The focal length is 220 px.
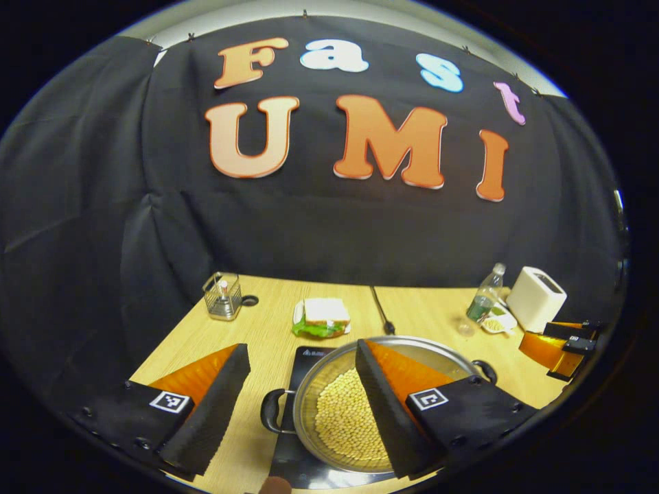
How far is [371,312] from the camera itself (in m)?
0.600

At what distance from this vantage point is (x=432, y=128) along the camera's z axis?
51.9cm

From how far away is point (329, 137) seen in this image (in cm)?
56.1

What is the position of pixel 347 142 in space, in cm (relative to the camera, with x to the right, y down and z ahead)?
(6.1, -33.8, 56.4)

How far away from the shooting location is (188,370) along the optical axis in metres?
0.083

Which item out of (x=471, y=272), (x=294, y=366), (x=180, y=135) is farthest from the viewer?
(x=471, y=272)

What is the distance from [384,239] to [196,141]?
0.724m

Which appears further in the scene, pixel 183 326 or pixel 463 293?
pixel 463 293

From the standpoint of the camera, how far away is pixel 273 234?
71.2 cm

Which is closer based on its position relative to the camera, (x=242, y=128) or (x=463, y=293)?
(x=242, y=128)

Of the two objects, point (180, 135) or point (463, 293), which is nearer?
point (180, 135)

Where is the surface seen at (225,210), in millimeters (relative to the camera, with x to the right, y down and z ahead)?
(-347, -141, 670)

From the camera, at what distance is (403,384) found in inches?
3.34

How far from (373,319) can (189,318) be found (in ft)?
1.653

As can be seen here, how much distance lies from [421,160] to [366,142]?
0.173 meters

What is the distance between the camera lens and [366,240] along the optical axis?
0.704 meters

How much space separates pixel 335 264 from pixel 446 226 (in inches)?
16.02

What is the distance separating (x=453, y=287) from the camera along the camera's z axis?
0.744 meters

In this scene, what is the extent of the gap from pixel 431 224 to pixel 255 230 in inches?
23.00

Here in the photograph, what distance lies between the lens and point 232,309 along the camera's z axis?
1.639ft

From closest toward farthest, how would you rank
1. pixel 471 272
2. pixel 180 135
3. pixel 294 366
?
pixel 294 366, pixel 180 135, pixel 471 272

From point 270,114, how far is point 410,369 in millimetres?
697

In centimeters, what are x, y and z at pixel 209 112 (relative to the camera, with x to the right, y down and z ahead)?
(-35.8, -49.6, 49.7)
